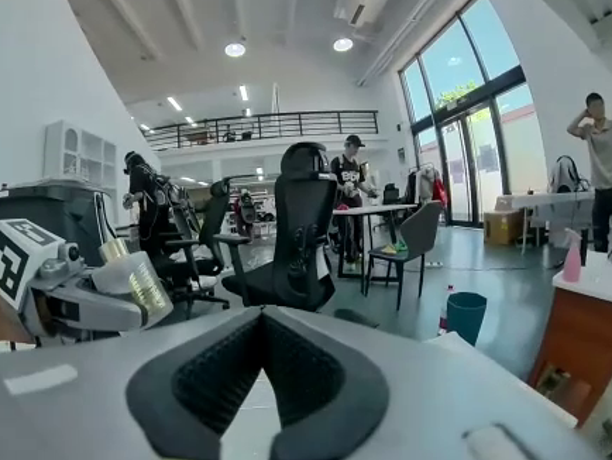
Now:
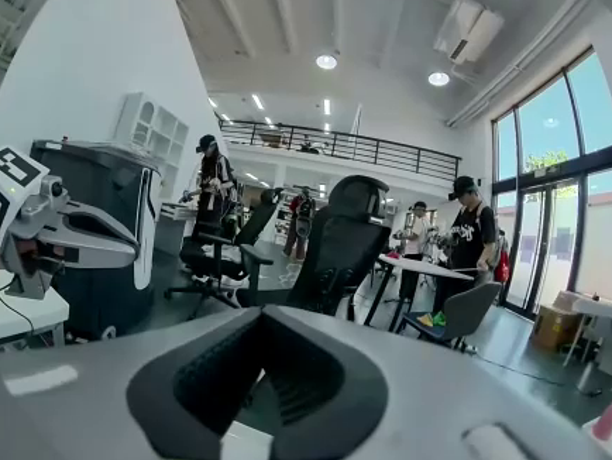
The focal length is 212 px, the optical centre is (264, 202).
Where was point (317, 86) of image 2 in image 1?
[230, 75]
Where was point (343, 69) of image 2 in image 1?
[251, 54]
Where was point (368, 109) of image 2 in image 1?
[283, 86]
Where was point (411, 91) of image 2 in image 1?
[319, 60]
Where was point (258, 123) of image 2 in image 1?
[180, 124]
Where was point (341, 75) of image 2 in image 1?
[251, 60]
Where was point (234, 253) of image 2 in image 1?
[203, 251]
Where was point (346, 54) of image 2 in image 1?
[251, 38]
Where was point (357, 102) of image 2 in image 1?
[271, 82]
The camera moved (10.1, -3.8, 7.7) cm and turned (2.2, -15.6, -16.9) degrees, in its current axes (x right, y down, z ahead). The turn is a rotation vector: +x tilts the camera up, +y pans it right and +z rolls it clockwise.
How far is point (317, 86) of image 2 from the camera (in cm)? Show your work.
Match in image 1: (230, 75)
Lens distortion: too large to triangulate
Estimated depth ≈ 526.1 cm
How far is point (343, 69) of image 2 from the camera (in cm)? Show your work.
Match in image 1: (251, 54)
Lens distortion: too large to triangulate
Estimated depth ≈ 505.8 cm
